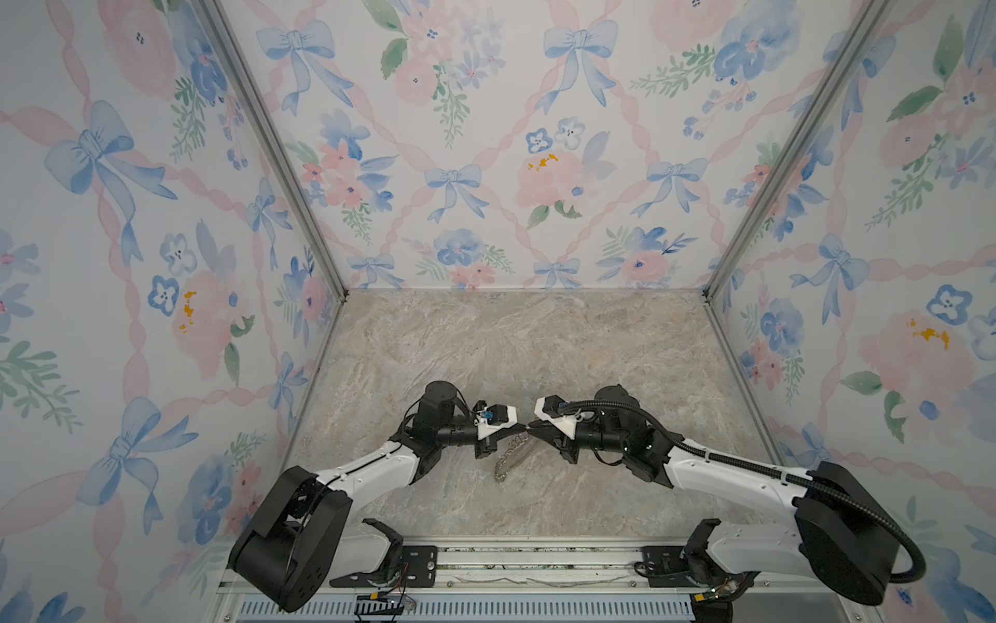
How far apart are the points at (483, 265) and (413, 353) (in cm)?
34.8
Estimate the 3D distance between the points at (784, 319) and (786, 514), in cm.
66.6
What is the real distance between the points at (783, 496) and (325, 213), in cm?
112.4
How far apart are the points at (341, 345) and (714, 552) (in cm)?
98.8
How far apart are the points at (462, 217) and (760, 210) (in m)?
0.78
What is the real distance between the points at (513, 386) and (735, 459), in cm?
57.4
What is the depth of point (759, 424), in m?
0.97
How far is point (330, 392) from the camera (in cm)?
100.5
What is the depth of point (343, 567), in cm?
55.1
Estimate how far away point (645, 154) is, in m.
0.94
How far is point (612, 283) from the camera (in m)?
1.25
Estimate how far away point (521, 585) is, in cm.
73.7
